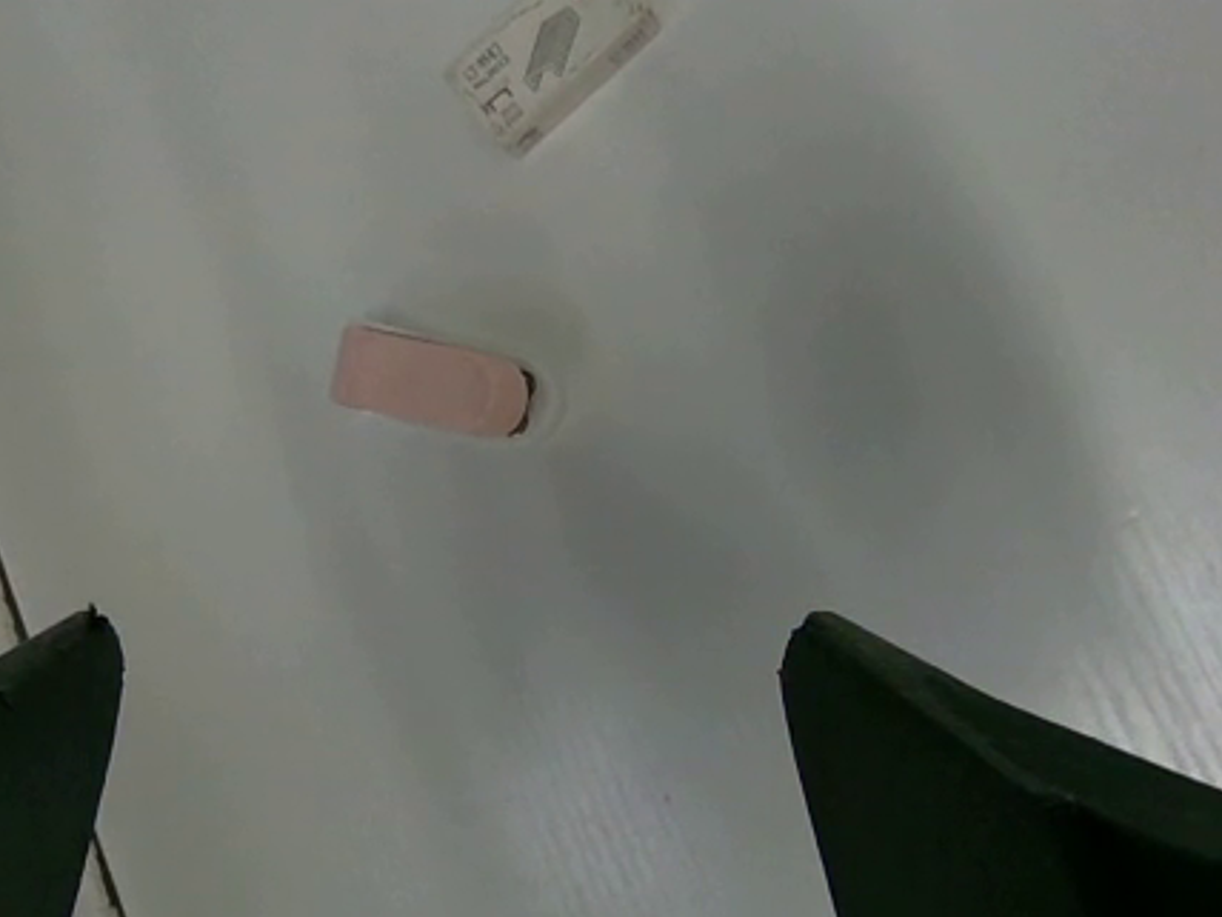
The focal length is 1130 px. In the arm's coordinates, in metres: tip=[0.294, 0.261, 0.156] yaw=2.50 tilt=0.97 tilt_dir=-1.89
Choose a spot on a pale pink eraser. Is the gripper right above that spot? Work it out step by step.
Pale pink eraser: pixel (404, 375)
Going straight down, the gripper lands at: (720, 575)
Error right in the picture ≈ -0.080 m
Error up in the picture ≈ 0.055 m
Picture right, in the arm's axes = (cos(yaw), sin(yaw)) = (cos(2.50), sin(2.50)) = (-0.801, 0.598)
Picture up, in the arm's axes = (-sin(yaw), cos(yaw)) = (-0.598, -0.801)
Move = error right · picture right + error up · picture up = -0.080 · (-0.801, 0.598) + 0.055 · (-0.598, -0.801) = (0.031, -0.092) m
New position = tip + move = (0.294, 0.261) + (0.031, -0.092) = (0.325, 0.169) m
Distance to move = √(0.031² + (-0.092)²) = 0.097 m
Lined up (within 0.02 m)? 0.097 ≥ 0.02, so no
